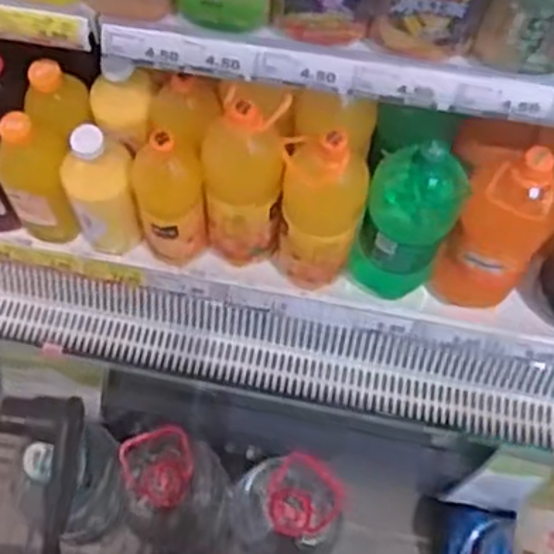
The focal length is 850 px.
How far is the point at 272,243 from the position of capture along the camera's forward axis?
1.10m

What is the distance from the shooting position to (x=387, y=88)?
835 mm

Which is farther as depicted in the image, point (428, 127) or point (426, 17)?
point (428, 127)

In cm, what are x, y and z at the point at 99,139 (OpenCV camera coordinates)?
(-20.7, -16.1, 97.1)

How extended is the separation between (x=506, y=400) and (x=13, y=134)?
2.322 ft

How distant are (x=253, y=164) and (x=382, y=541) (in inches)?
29.01

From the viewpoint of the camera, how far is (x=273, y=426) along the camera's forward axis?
1.40m

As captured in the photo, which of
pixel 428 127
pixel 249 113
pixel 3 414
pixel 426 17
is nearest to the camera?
pixel 3 414

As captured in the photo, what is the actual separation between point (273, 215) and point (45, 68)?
1.094ft

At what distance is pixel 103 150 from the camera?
1006 millimetres

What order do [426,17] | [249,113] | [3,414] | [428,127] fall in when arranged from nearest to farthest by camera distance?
[3,414] < [426,17] < [249,113] < [428,127]

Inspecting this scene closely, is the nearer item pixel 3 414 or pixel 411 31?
pixel 3 414

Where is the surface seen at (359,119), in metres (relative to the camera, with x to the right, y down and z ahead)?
(0.091, -0.176, 0.944)

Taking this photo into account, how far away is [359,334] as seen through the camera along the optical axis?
1166 millimetres

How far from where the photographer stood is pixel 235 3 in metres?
0.78

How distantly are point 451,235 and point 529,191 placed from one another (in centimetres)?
14.5

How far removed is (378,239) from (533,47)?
31.6 cm

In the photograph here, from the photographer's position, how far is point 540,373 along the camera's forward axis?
114.5 cm

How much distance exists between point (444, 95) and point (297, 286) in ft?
1.25

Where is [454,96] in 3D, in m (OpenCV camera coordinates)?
(0.172, -0.177, 0.836)

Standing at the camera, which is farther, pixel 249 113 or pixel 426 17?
pixel 249 113

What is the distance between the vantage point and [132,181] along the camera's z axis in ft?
3.27

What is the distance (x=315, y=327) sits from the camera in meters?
1.18
